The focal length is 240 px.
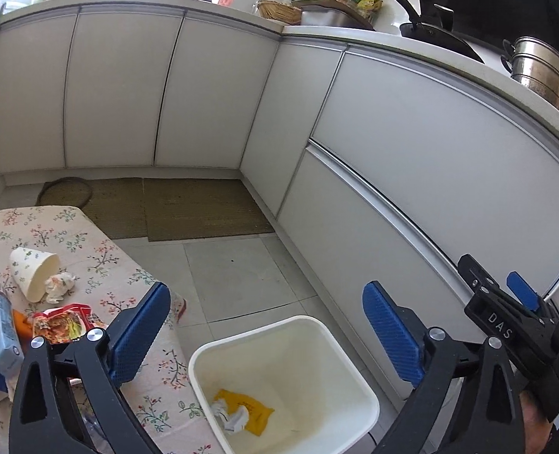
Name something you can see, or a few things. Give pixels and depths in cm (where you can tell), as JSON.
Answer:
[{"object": "white bin", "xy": [357, 388], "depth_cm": 29.0}, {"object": "tiled floor", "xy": [249, 276], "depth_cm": 73.0}, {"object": "red snack wrapper", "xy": [63, 322]}, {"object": "yellow packet", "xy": [252, 411], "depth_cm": 39.3}, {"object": "floral table", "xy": [132, 287], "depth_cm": 29.4}, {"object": "tipped paper cup", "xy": [34, 272]}]

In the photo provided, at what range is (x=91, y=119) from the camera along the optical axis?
596mm

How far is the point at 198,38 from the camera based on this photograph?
0.605 metres

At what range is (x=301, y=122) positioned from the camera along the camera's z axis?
2.313ft

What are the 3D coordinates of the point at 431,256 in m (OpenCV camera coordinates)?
(0.304, 0.061, 0.405)

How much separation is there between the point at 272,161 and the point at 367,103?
435 millimetres

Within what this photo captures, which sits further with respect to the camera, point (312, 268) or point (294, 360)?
point (312, 268)

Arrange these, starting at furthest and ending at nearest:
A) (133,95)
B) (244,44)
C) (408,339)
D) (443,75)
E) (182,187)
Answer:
(182,187), (244,44), (133,95), (443,75), (408,339)

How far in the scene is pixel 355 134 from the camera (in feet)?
1.776

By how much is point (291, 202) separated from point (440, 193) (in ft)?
1.583

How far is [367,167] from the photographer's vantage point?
52.5 centimetres

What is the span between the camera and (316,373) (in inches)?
14.28

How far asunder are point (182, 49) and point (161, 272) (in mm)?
750

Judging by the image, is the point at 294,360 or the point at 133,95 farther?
the point at 133,95

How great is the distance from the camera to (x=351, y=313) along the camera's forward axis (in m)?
0.585

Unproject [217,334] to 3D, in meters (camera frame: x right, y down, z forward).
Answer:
(-0.152, 0.271, 0.544)

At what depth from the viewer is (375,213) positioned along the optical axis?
517 mm

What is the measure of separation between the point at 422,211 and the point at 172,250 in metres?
0.688
